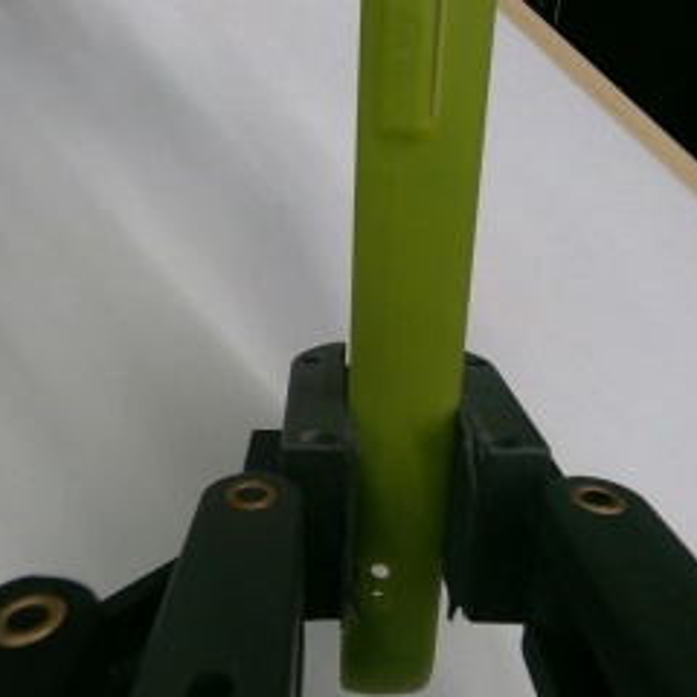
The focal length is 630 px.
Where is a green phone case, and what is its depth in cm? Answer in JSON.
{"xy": [413, 361], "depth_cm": 8.0}
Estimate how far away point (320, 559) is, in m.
0.08
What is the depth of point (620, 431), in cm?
22.1
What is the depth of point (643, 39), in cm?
131.1
